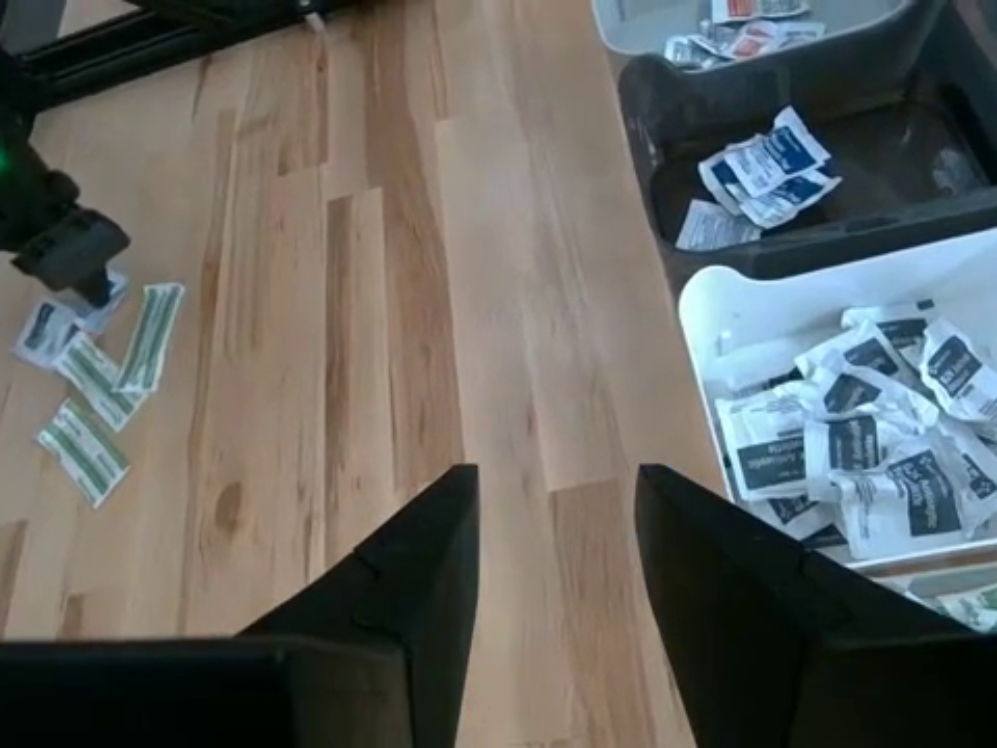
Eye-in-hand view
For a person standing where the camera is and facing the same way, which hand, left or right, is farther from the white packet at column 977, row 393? Left.
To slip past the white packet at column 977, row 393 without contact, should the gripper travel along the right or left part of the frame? Left.
